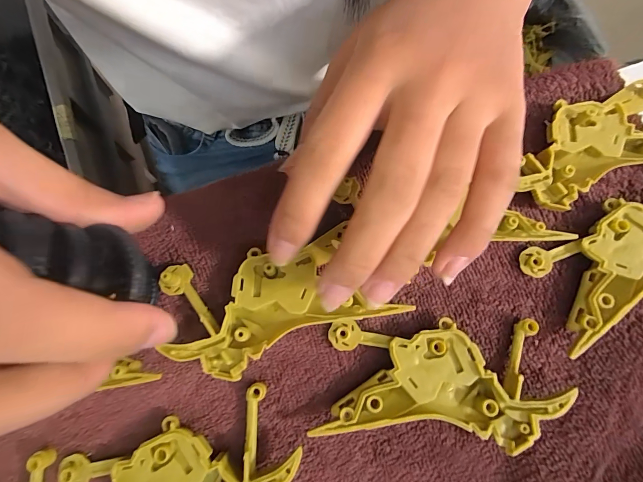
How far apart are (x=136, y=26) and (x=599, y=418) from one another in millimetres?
278

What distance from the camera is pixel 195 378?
0.14m

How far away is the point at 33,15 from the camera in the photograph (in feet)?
1.21

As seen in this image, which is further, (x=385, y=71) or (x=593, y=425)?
(x=593, y=425)

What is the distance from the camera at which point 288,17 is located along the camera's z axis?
7.66 inches

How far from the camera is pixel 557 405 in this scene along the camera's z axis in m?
0.13

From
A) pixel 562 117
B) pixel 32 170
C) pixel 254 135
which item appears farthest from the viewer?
pixel 254 135

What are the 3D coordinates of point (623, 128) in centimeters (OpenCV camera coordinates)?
(14.5, -5.4, 16.2)

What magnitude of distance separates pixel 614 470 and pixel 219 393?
0.563 feet

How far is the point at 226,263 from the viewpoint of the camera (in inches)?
6.06

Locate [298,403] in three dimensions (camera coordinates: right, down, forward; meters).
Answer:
(-0.011, 0.073, 0.144)

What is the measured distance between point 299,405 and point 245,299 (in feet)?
0.17

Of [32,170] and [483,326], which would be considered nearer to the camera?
[32,170]

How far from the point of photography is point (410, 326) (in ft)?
0.50

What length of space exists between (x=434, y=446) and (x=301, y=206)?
0.395 feet

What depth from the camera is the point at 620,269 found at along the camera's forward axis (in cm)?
14.8

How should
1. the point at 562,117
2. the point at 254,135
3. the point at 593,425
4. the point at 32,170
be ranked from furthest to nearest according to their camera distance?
the point at 254,135 → the point at 562,117 → the point at 593,425 → the point at 32,170

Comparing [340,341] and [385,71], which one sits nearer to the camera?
[385,71]

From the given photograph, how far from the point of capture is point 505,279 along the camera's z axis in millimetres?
156

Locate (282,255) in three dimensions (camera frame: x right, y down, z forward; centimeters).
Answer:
(-1.5, 0.6, 12.1)

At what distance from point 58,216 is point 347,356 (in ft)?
0.40

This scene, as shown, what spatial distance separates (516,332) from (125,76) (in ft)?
0.98

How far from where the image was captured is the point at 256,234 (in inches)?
6.11
